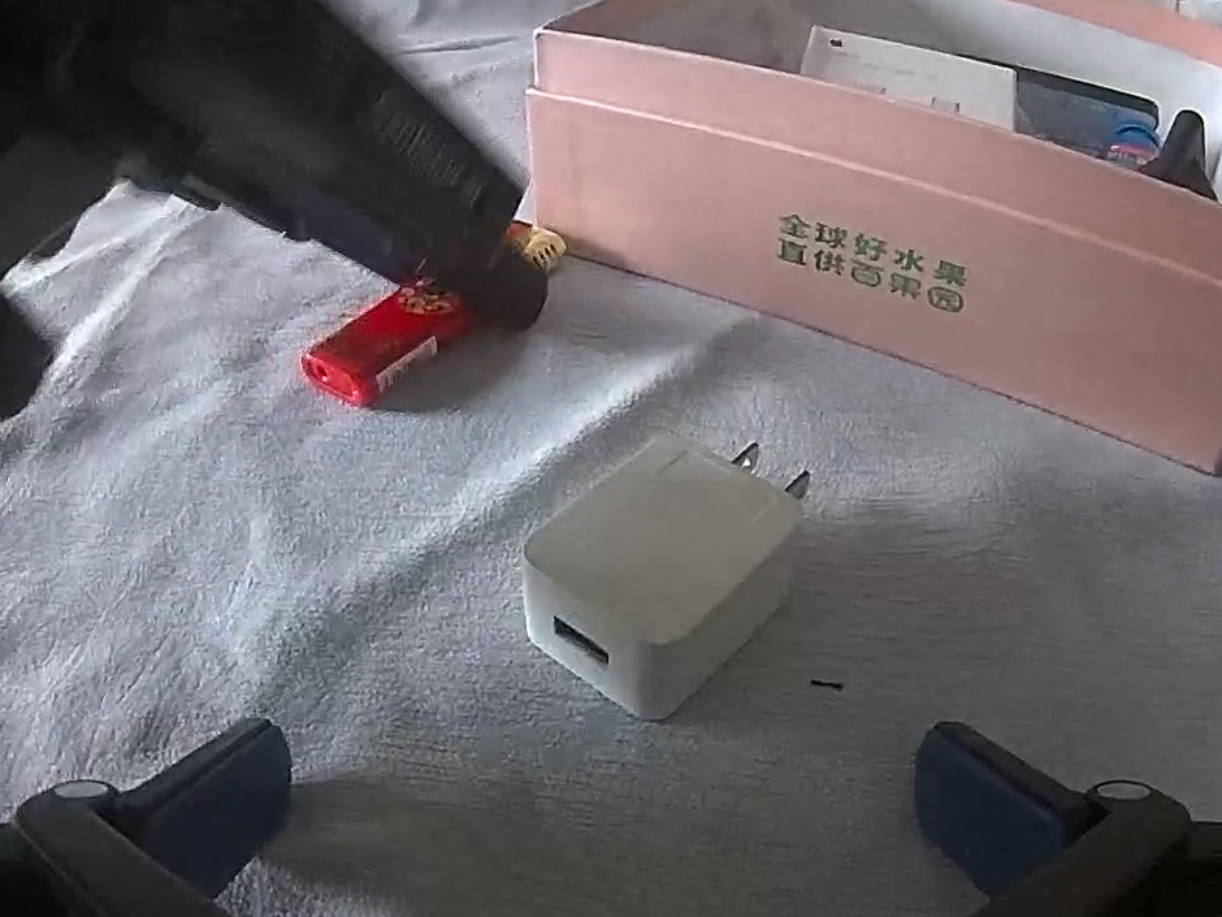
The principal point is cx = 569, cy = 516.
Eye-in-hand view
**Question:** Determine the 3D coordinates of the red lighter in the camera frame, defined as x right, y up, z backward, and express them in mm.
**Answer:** -50, 35, -226

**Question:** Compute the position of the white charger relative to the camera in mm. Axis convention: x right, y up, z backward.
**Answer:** 10, -14, -159

